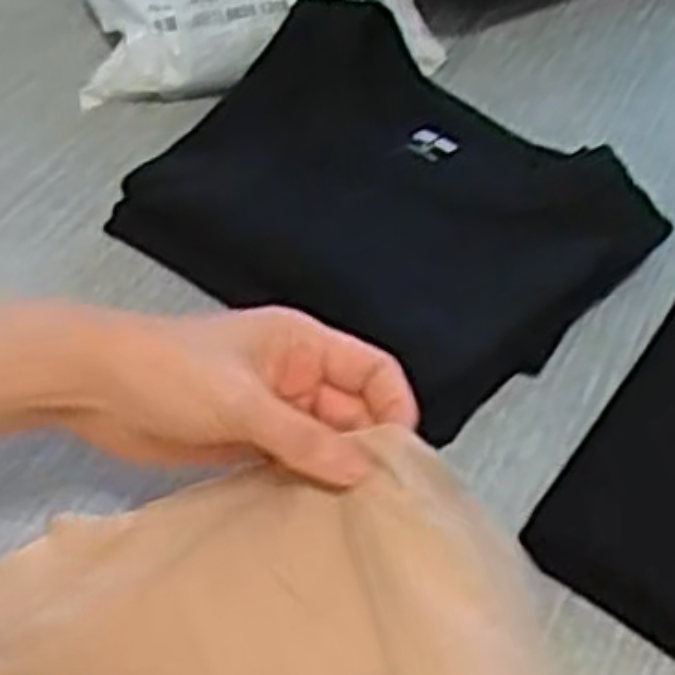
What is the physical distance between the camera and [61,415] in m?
0.418

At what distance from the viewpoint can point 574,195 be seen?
2.038 feet

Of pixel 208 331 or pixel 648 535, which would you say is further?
pixel 648 535

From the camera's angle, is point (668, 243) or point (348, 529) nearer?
point (348, 529)

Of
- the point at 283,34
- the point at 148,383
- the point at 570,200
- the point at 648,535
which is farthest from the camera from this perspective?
the point at 283,34

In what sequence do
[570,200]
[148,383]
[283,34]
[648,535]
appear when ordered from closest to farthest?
[148,383]
[648,535]
[570,200]
[283,34]

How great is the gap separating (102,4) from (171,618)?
0.422 metres

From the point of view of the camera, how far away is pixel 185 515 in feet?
1.600

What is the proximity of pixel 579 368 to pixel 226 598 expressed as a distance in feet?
0.785

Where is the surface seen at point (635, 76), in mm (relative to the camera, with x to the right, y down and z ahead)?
(190, -170, 780)

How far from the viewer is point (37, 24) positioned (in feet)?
2.457

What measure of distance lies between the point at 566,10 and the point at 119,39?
1.013ft

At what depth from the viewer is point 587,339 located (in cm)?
62.1

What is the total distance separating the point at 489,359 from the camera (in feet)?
1.862

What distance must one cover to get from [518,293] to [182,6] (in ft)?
0.897

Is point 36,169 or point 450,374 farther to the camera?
point 36,169

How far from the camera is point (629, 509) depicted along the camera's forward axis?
55.1cm

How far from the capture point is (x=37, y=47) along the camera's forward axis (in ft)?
2.413

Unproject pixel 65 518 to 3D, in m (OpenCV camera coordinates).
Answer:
(-0.122, 0.082, 0.515)

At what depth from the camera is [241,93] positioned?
665mm

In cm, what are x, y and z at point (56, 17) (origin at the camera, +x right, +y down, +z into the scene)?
(-18.8, -21.4, 75.5)

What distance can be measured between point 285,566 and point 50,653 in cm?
10.7

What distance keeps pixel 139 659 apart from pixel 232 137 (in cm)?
29.4
